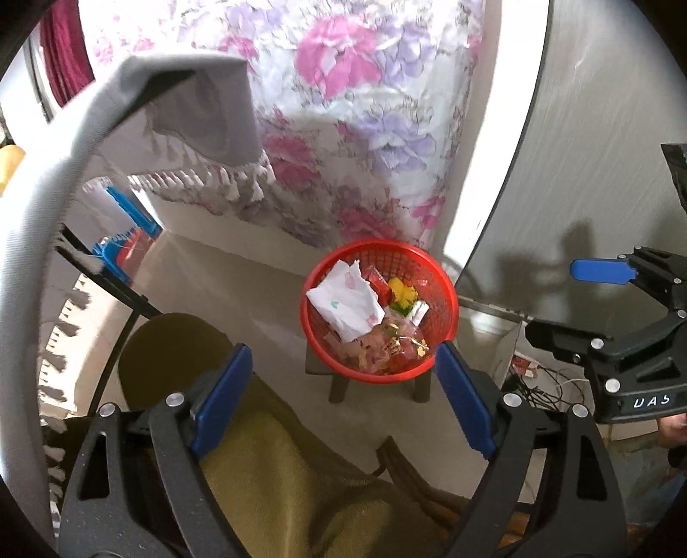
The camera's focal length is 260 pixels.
Operator: Which is further into the scene, the surface at (125,336) or the surface at (440,104)?
Robot: the surface at (125,336)
Operator: Which is further into the scene, the surface at (236,139) or the surface at (153,251)?
Robot: the surface at (153,251)
Operator: Which is further into the scene, the surface at (179,132) or the surface at (365,169)?
Robot: the surface at (365,169)
Operator: In this image, is the surface at (296,132) over 0.61 meters away from the camera? (Y/N)
Robot: N
Operator: Measure how far the surface at (179,132) and the surface at (153,251) are from each other.
Robot: 1.083 meters
